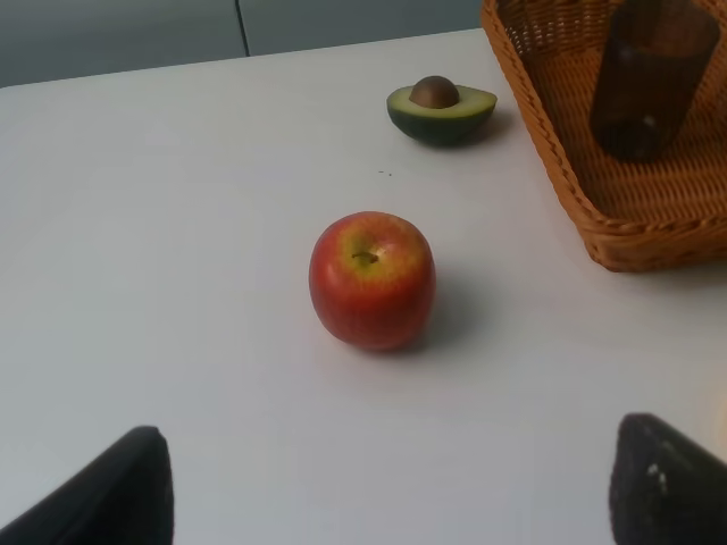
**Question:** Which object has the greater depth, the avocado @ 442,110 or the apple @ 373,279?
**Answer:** the avocado

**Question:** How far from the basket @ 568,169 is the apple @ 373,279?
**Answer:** 14.9 cm

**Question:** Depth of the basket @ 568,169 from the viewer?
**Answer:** 43.7 cm

